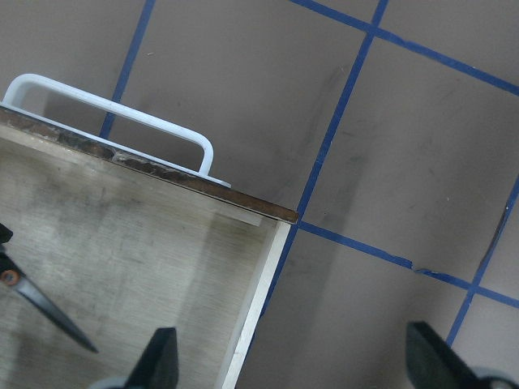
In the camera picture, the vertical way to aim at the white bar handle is up.
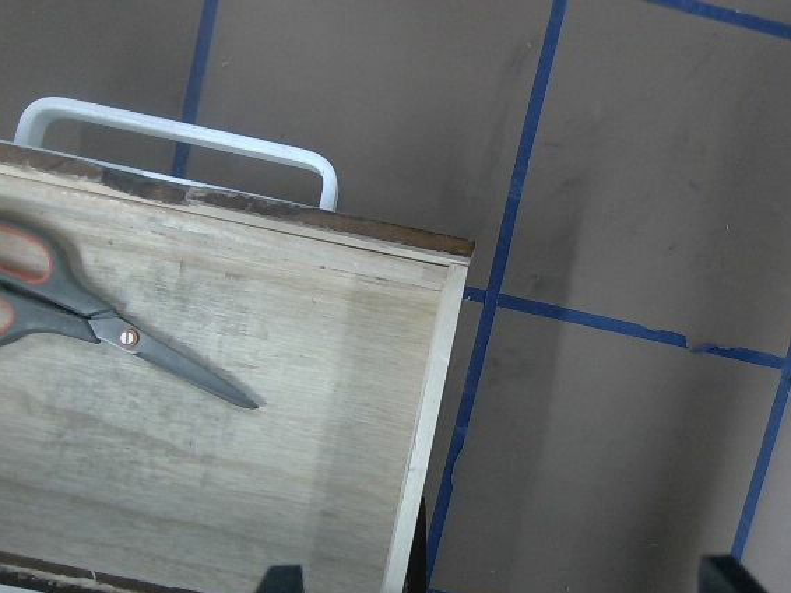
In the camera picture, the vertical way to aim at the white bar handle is up.
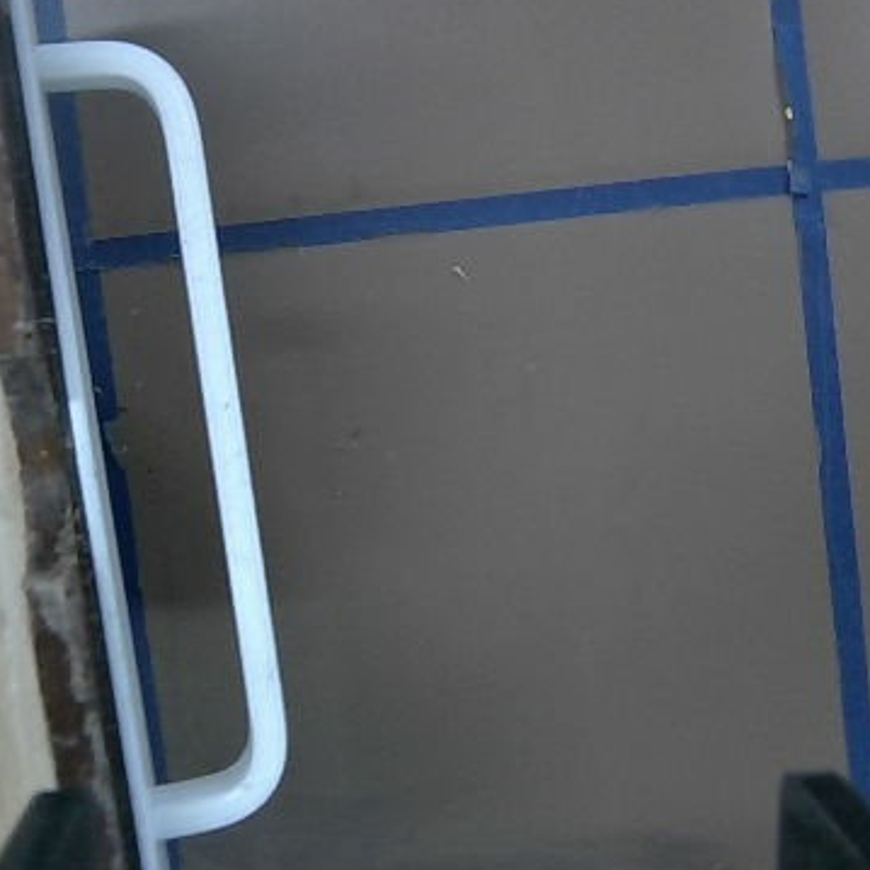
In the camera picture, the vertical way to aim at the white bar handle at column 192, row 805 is down.
